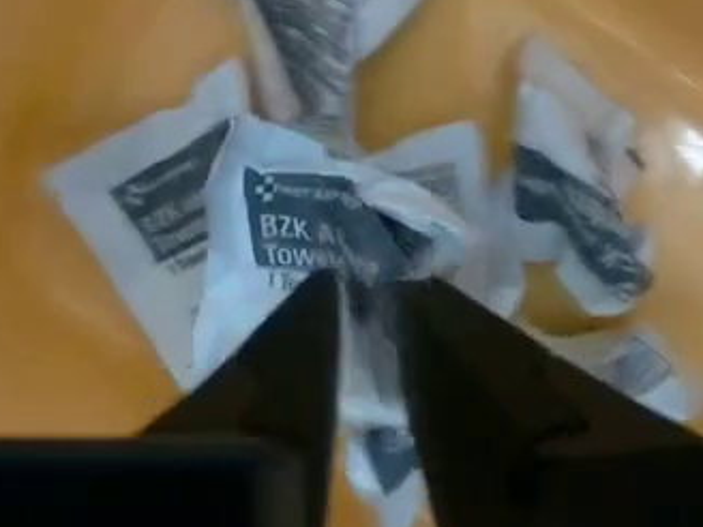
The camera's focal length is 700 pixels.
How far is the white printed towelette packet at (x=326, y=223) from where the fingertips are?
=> ~0.8 inches.
